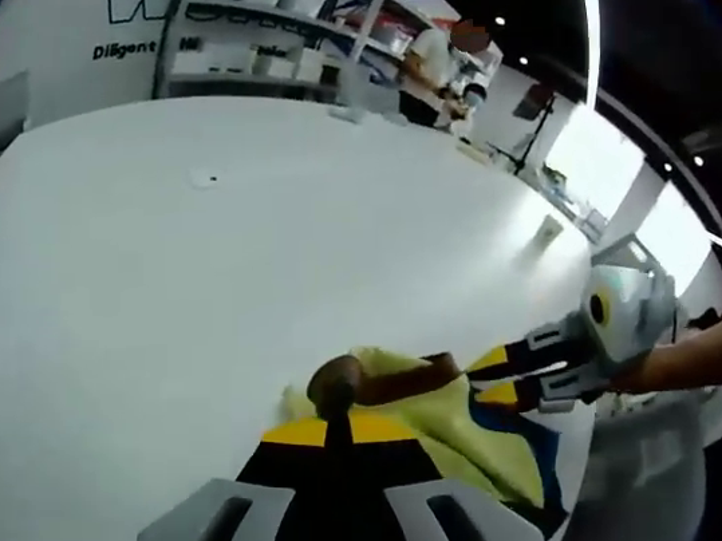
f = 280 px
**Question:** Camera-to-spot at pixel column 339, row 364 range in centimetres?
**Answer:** 12.9

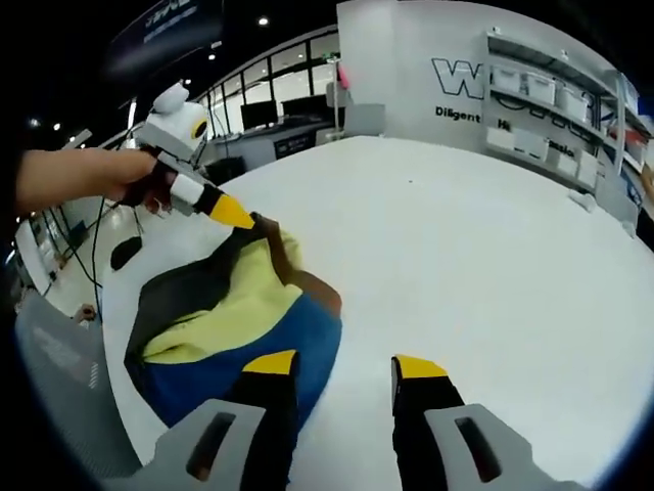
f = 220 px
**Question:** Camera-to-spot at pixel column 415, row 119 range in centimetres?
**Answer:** 203.1

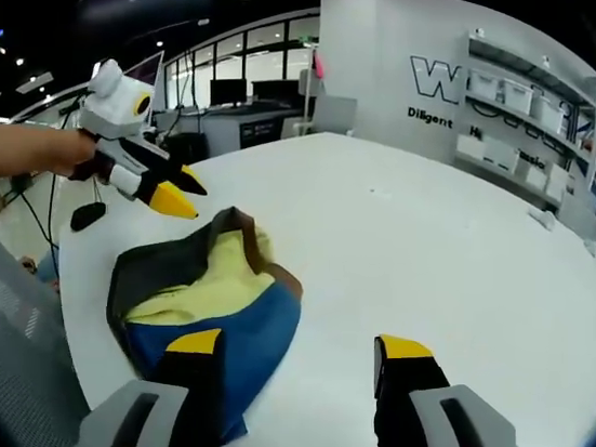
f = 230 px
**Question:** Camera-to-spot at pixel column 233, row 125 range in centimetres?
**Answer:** 201.5

